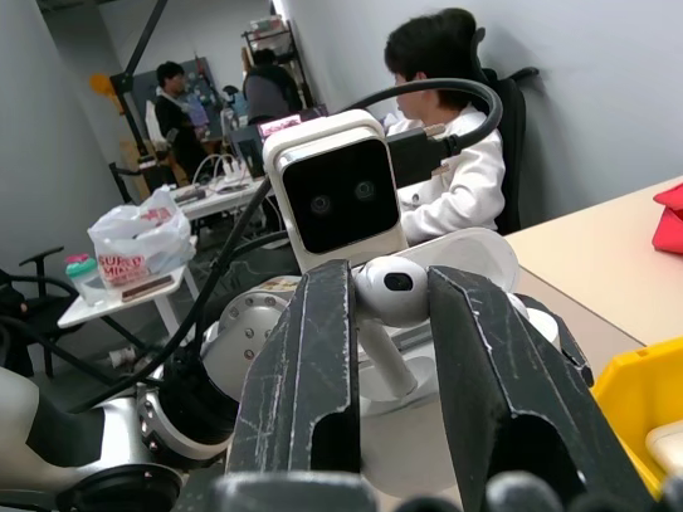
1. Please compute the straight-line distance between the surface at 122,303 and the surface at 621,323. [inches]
52.3 in
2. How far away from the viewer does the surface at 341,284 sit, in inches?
It's 3.2 in away.
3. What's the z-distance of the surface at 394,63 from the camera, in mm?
Depth: 1249 mm.
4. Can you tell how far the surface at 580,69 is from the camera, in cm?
Roughly 100.7 cm.
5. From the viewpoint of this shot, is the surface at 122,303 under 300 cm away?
Yes.
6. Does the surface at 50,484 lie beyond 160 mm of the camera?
Yes.
